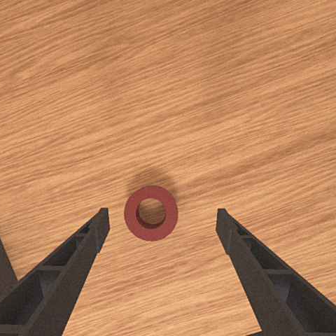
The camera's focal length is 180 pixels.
Estimate the camera's range to the point at <222, 285>. Give it in inches. Use a full sentence. Answer: The camera sees the point at <222, 285> at a depth of 8.2 inches.
The point at <83, 194> is how far from the camera (inches)? Use a full sentence. Answer: The distance between the lens and the point at <83, 194> is 8.3 inches.
What distance is the point at <265, 80> from the camera at (inches)? Use a full sentence. Answer: The point at <265, 80> sits 8.4 inches from the camera.
For this image, determine the depth of the point at <290, 2>. Give it in inches. Use a full sentence. Answer: The point at <290, 2> appears at a camera distance of 8.5 inches.
